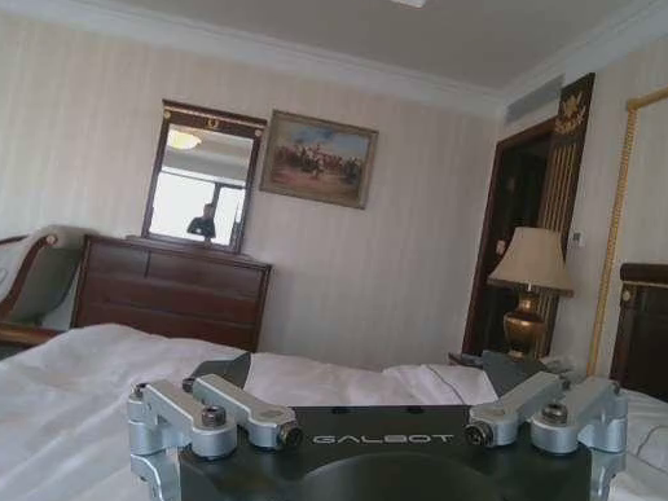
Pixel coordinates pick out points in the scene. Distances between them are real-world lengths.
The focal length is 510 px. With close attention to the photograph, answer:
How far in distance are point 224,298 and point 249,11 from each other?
1.855 metres

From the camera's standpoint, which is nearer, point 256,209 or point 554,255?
point 554,255

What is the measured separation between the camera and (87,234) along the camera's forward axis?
10.211ft

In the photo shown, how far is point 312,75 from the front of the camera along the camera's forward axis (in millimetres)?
3731

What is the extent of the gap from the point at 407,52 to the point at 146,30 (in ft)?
6.001

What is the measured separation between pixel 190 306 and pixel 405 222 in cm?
166.4

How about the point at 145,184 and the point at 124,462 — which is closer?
the point at 124,462

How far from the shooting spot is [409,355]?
150.96 inches

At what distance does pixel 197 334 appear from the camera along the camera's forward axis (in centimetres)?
318.2

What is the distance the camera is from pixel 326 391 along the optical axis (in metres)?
1.425

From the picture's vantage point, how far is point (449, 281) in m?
3.879

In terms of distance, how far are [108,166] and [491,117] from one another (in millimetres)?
2845

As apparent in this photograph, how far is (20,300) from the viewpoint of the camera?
284.8 cm

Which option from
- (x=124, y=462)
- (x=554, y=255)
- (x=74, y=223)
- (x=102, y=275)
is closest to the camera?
(x=124, y=462)

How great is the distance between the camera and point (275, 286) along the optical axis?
3.703m

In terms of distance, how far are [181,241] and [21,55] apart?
1.657 m

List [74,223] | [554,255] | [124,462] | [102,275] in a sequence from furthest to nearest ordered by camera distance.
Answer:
[74,223] > [102,275] > [554,255] > [124,462]

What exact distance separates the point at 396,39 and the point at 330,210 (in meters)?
1.252

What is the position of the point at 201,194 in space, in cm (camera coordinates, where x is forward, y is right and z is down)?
(360.5, -93.3, -39.2)

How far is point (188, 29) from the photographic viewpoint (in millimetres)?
3605

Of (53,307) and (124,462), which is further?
(53,307)

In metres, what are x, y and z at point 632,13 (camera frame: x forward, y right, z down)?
(2.501, 1.492, -1.185)

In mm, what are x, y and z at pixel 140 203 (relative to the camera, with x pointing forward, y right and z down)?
(3569, -1349, -325)
